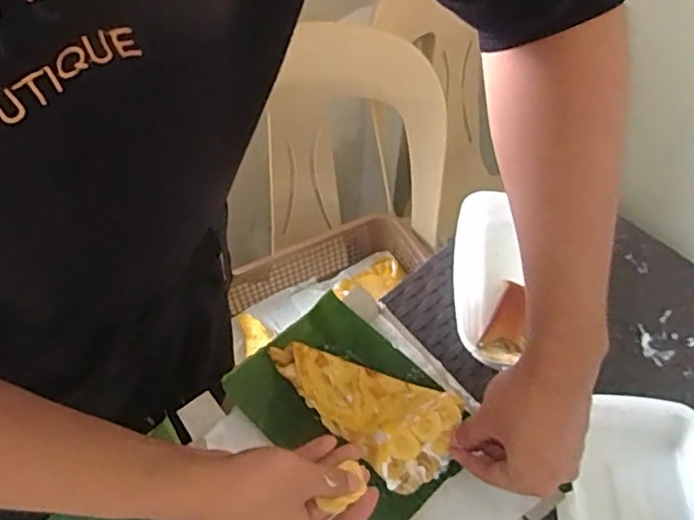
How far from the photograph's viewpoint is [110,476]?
0.291 m

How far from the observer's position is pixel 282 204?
91.0 centimetres

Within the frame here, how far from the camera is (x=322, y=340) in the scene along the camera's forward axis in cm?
52.8

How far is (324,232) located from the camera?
962 mm

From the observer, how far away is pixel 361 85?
2.571ft

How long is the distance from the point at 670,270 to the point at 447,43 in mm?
481

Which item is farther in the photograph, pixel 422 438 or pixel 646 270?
pixel 646 270

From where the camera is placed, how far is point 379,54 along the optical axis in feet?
2.499

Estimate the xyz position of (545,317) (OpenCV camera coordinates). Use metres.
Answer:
(0.118, 0.035, 0.363)

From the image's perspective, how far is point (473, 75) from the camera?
97.0cm

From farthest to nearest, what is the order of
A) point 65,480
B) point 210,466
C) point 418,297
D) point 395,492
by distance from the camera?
point 418,297
point 395,492
point 210,466
point 65,480

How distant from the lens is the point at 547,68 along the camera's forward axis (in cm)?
32.6

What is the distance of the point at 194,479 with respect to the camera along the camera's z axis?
1.008 ft

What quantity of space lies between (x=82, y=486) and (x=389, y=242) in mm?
706

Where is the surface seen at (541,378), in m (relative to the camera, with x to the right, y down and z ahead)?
(0.118, 0.073, 0.369)

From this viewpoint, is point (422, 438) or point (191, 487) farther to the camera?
point (422, 438)

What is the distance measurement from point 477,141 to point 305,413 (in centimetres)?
72.4

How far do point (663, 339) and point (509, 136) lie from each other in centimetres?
29.2

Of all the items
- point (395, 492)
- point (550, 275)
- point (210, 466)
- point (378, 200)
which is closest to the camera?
point (210, 466)

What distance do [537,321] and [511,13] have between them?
177 millimetres

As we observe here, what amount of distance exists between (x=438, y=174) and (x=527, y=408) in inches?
19.57

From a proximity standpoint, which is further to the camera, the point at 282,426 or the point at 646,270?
the point at 646,270

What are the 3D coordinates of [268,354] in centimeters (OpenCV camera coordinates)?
(-7.1, 8.5, 51.0)
